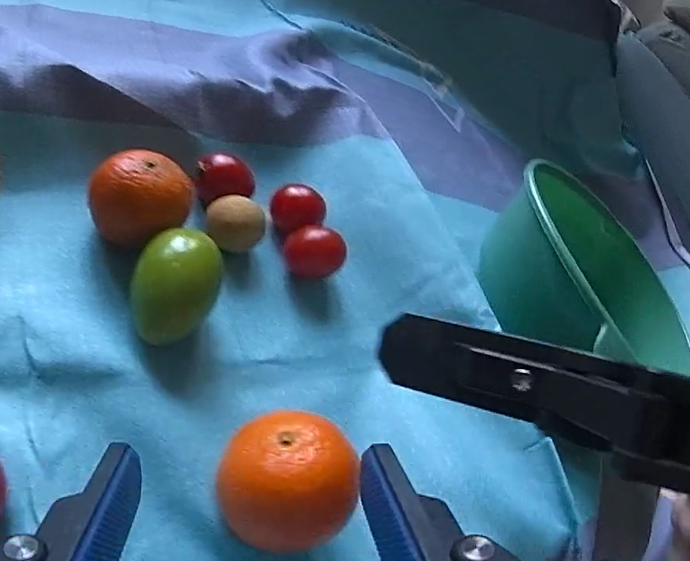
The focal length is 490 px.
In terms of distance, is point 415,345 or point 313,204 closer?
point 415,345

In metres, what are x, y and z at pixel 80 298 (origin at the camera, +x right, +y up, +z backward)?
(-0.098, -0.005, -0.161)

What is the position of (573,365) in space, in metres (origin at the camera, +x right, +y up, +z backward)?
(0.054, -0.018, -0.103)

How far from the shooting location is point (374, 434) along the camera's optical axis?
197mm

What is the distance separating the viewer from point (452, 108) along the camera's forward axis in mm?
524

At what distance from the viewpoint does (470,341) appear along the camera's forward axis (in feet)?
0.377

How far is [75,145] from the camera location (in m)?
0.190

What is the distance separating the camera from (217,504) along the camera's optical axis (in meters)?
0.145

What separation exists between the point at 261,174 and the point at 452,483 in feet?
0.592

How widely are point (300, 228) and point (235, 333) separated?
0.226ft

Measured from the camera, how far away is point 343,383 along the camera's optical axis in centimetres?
20.8

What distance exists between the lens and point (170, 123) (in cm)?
22.0

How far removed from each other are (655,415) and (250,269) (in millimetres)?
181

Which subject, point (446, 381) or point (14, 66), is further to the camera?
point (14, 66)

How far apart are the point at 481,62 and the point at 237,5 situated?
40.0 centimetres

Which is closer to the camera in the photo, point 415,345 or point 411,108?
point 415,345

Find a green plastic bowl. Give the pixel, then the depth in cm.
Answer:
[581,283], 22.8 cm

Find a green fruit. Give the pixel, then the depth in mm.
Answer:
(174,285), 158 mm

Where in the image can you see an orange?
[286, 481]

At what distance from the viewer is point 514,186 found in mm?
493
